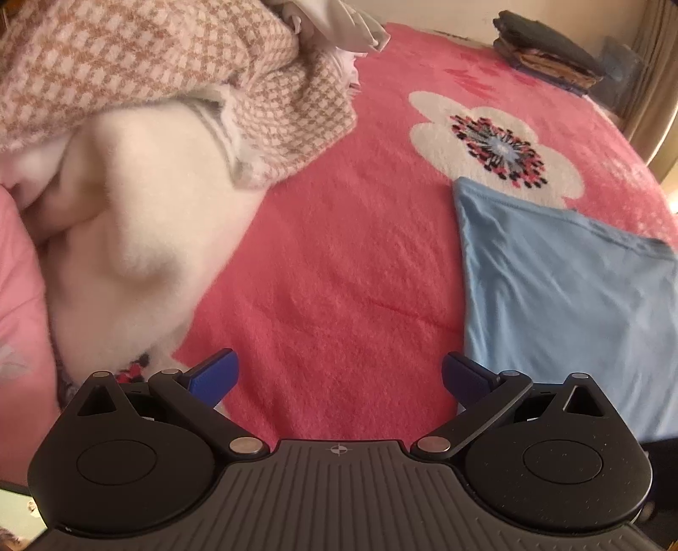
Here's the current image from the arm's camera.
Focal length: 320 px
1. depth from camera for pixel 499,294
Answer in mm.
216
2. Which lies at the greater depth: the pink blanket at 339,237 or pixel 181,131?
pink blanket at 339,237
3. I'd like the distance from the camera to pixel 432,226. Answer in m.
0.249
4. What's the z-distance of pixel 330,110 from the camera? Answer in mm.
288
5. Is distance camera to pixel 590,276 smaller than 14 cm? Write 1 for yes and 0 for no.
0
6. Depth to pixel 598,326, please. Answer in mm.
208
